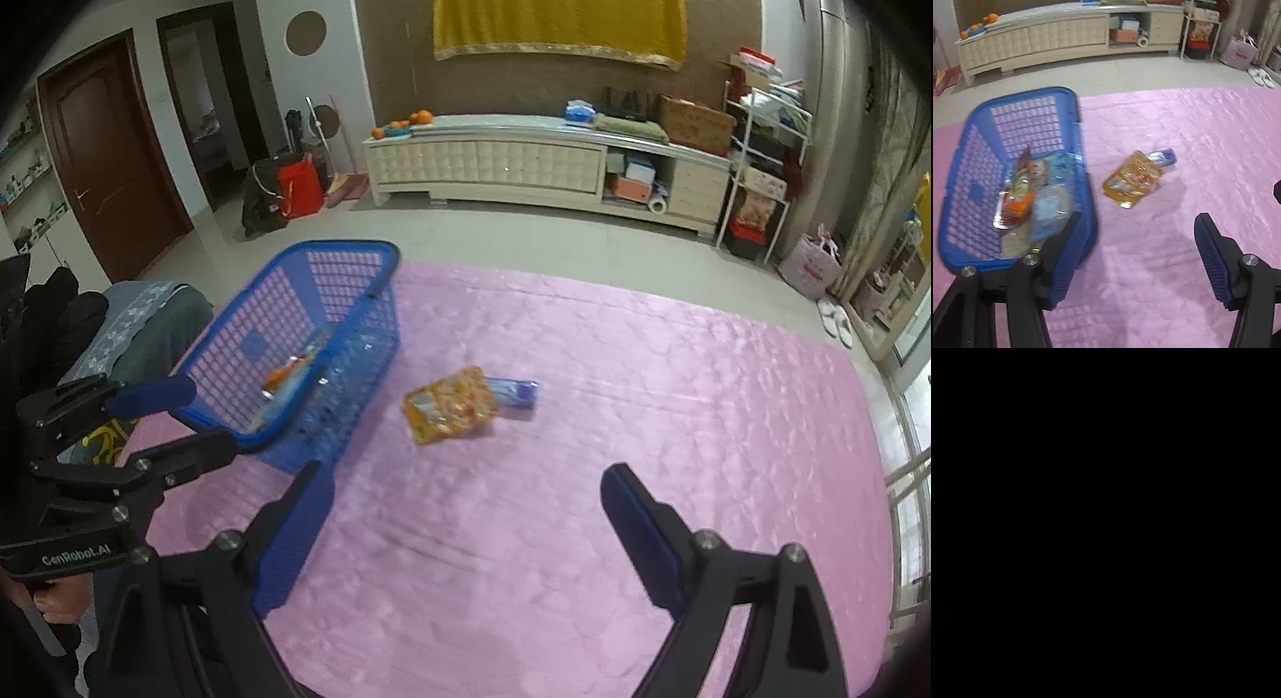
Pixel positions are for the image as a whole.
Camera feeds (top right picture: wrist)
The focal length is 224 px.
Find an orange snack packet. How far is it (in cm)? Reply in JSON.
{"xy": [1133, 177], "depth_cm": 35.7}
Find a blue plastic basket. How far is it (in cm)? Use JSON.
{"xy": [969, 189], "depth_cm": 22.9}
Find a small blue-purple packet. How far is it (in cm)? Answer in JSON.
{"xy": [1163, 157], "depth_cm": 38.2}
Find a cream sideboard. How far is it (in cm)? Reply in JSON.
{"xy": [1062, 33], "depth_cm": 129.0}
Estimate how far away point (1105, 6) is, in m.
1.253
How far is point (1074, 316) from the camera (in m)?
0.220
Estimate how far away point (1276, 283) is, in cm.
6.3
